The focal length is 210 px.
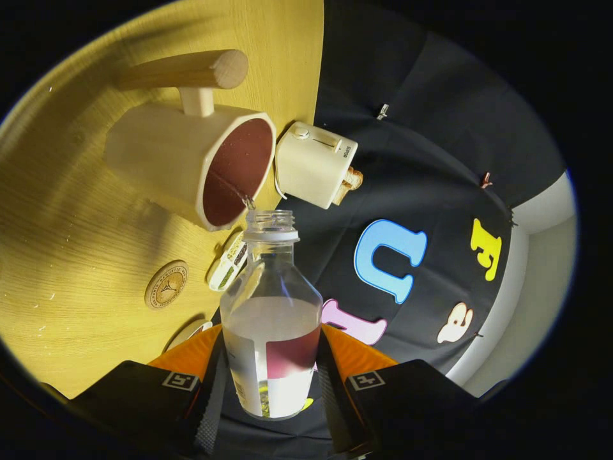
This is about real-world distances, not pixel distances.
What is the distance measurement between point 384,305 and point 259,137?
0.783 metres

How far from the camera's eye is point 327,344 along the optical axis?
0.347 feet

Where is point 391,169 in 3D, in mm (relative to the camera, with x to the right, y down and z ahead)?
(407, -325, 899)

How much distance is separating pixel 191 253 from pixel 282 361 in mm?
226

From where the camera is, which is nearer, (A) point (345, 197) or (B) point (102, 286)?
(B) point (102, 286)

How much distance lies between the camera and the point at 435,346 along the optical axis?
0.687 meters

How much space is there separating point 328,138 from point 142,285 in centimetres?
45.4

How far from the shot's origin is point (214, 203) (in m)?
0.121

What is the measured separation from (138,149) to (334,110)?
107.7 cm

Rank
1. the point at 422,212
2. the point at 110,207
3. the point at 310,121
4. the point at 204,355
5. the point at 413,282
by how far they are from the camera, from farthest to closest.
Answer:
the point at 422,212 > the point at 413,282 > the point at 310,121 > the point at 110,207 > the point at 204,355

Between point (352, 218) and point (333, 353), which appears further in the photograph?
point (352, 218)

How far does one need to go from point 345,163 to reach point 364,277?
50.5 cm

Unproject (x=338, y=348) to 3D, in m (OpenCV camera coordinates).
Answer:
(0.021, 0.075, 0.099)

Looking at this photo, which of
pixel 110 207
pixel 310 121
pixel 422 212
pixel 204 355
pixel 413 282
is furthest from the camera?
pixel 422 212

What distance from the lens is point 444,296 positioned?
754mm

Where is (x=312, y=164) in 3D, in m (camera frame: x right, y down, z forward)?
(0.016, -0.155, 0.414)

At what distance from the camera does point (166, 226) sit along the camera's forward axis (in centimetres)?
19.0

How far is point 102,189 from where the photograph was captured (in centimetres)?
9.8

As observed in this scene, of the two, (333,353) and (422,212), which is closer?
(333,353)

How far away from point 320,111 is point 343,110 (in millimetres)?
119

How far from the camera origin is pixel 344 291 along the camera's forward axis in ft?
2.353

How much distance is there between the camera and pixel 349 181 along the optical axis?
50.5 cm

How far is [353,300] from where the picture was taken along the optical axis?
710 millimetres
